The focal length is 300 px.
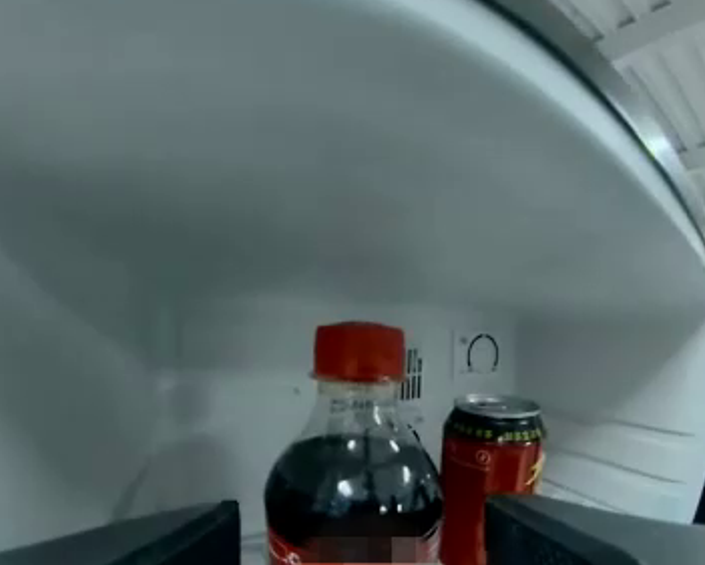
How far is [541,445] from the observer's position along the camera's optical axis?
0.458ft

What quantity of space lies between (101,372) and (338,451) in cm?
16.9

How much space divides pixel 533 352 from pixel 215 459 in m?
0.323

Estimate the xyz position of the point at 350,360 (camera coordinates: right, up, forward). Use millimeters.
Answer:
(-1, -25, 93)

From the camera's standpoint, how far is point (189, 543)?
56 mm

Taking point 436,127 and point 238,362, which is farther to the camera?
point 238,362

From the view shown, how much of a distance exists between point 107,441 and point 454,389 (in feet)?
0.976

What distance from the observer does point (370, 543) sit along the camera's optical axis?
0.250 feet

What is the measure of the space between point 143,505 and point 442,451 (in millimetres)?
217

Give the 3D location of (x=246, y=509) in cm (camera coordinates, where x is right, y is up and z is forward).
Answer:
(-8.4, -17.0, 18.3)

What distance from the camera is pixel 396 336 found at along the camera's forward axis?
0.342ft

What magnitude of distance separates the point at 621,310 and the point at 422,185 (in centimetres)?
25.4

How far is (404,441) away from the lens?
9.7 centimetres

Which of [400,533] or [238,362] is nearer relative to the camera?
[400,533]

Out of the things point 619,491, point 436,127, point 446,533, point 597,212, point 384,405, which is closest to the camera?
point 436,127

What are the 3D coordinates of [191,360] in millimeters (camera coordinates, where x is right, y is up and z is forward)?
(-112, -50, 190)

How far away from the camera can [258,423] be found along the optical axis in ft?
0.664

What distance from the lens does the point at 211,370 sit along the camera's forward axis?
0.195m

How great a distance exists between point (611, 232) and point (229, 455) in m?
0.251

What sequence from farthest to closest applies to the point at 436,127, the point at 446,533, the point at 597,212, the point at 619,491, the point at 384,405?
the point at 619,491, the point at 446,533, the point at 384,405, the point at 597,212, the point at 436,127

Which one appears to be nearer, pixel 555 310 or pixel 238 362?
pixel 238 362

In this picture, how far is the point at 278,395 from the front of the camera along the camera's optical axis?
0.213 meters

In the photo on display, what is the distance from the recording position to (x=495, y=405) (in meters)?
0.160
